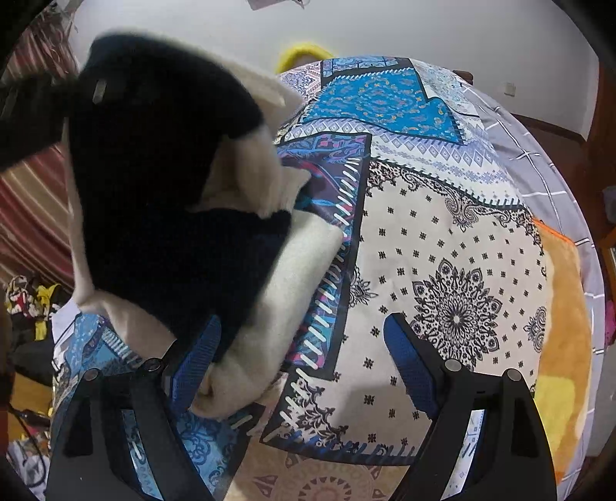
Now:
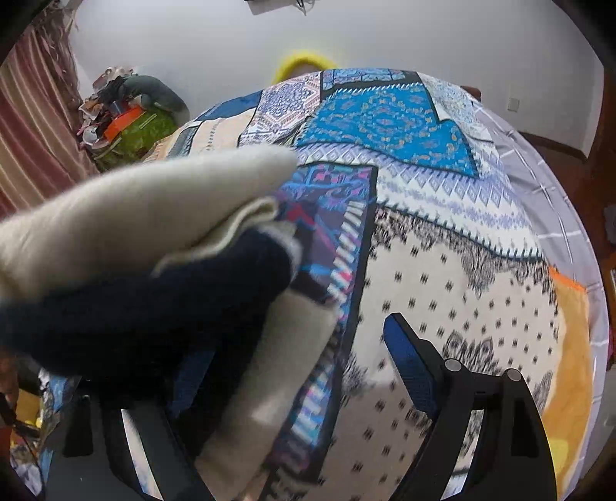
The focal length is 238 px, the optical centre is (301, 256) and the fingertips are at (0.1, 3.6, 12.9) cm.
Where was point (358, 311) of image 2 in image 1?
[359, 234]
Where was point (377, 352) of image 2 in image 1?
[377, 269]
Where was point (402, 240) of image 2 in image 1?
[392, 183]
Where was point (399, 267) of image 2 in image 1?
[391, 203]
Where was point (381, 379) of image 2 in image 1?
[382, 291]
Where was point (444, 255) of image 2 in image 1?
[428, 196]
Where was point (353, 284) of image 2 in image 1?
[353, 214]
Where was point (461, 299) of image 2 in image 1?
[448, 232]
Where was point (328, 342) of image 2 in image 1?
[336, 257]
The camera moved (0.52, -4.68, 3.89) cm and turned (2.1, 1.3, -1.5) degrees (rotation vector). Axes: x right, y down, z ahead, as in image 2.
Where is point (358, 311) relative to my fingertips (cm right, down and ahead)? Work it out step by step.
Match in image 1: (359, 234)
Lens distortion: small
With the camera's turn undone = (359, 234) rotated by (-2.1, -1.3, 1.5) degrees = (354, 244)
Parallax in y = 244 - 311 = -67 px
Pixels from centre = 244 - 256 = -12 px
Depth = (focal length * move down - pixels from centre * move ahead) / parallax = (238 * (-4.68) - (-12) * 3.89) / (-67) = (-1113.84 - (-46.68)) / (-67) = -1067.16 / (-67) = 15.9 cm
Right of the camera ~ 4.0 cm
Down from the camera ~ 3.8 cm
Offset = (right, down, depth) - fingertips = (4.0, 3.8, 15.9) - (0.1, 3.6, 12.9) = (3.9, 0.2, 3.0) cm
Between the fingers? no
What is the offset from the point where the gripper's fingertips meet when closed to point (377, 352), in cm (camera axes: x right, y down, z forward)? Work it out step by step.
Match in image 1: (377, 269)
Lens distortion: too large to triangulate
Estimated depth ~ 14.5 cm
Right of the camera ~ 5.2 cm
Down from the camera ~ 6.5 cm
Offset = (right, down, depth) - fingertips = (5.2, 6.5, 14.5) - (0.1, 3.6, 12.9) = (5.1, 2.9, 1.6) cm
Between the fingers? no
